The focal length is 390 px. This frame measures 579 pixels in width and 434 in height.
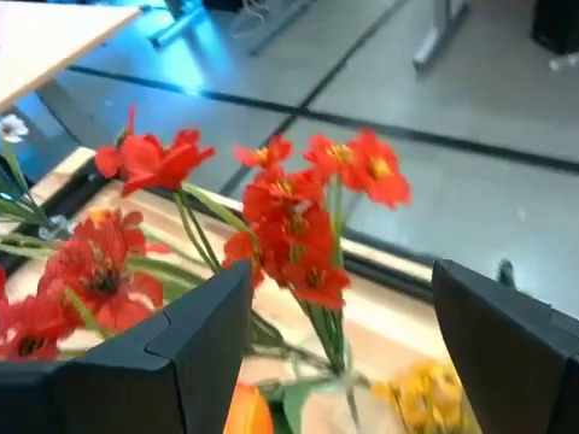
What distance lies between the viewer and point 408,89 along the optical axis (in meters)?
2.008

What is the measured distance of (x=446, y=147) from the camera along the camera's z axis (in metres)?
1.689

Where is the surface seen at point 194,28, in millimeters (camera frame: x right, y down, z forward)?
(-802, -1613, 3371)

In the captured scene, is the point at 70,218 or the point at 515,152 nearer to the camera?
the point at 70,218

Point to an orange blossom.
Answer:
[243,414]

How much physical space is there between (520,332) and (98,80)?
3822 millimetres

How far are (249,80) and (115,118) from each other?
1.001m

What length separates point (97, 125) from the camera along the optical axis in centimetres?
171.1

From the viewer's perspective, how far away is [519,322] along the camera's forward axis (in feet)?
0.222

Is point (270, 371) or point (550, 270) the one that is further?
point (550, 270)

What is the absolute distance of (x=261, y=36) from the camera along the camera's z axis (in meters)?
2.814

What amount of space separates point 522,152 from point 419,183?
0.436 m

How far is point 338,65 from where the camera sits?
2.344 meters

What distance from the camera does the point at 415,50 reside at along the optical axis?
220.1cm

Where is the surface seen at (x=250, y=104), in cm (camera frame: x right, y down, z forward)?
(-23.3, -68.6, 239.6)

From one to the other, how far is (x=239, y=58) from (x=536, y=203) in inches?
85.06

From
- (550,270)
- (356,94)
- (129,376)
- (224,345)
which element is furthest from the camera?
(356,94)

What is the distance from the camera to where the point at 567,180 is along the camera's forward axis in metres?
1.392
